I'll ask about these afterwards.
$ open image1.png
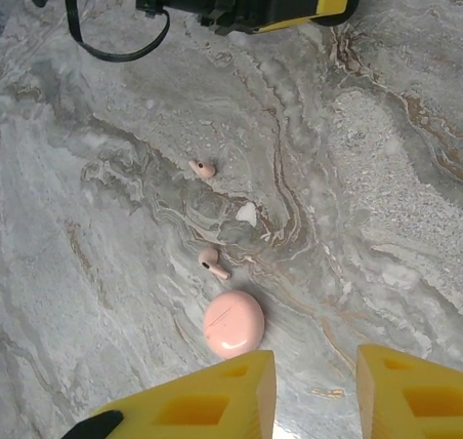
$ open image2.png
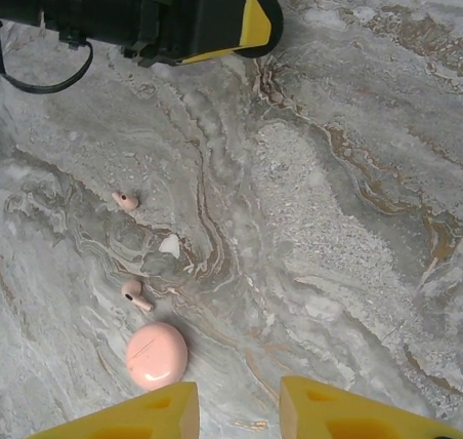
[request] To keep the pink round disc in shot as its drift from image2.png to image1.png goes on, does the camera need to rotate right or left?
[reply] Right
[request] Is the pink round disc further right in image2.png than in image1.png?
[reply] No
